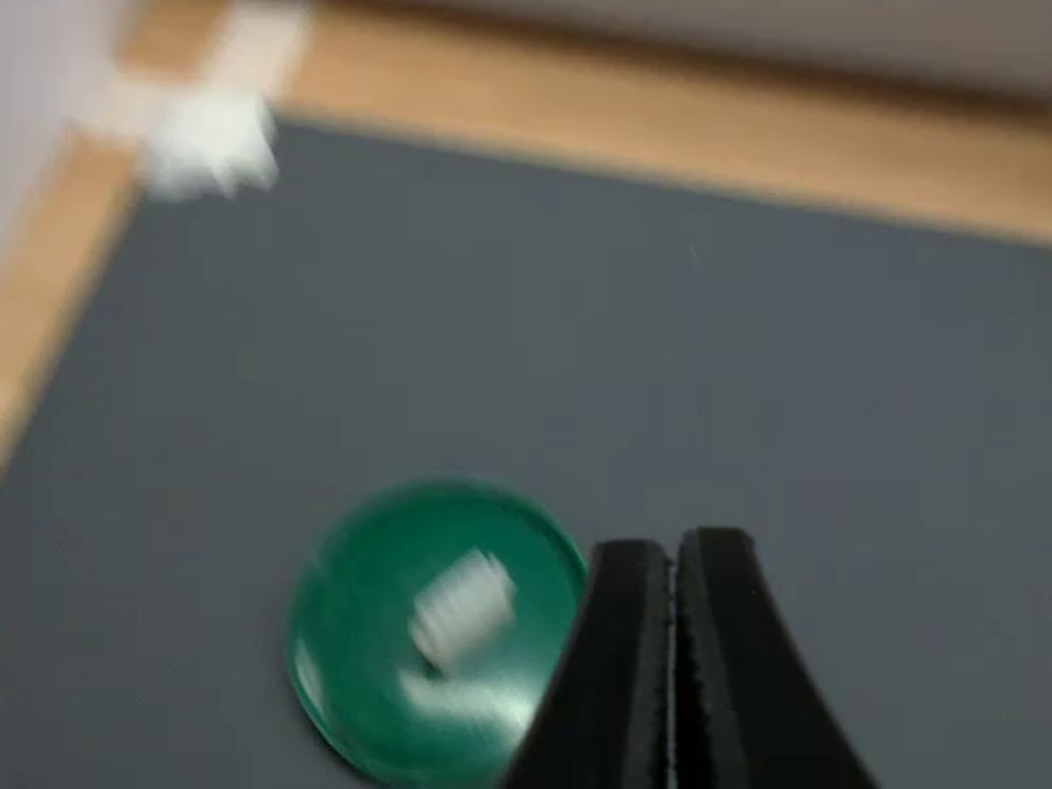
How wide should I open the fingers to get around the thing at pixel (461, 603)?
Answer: Looks like 3.3cm.
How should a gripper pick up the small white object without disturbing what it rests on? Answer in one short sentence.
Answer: Open the fingers, line them up with its sides, and pinch it gently from above without pressing on the dish.
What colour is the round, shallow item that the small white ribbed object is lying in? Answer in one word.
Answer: Green
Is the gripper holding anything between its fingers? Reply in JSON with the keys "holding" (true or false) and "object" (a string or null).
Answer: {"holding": false, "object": null}
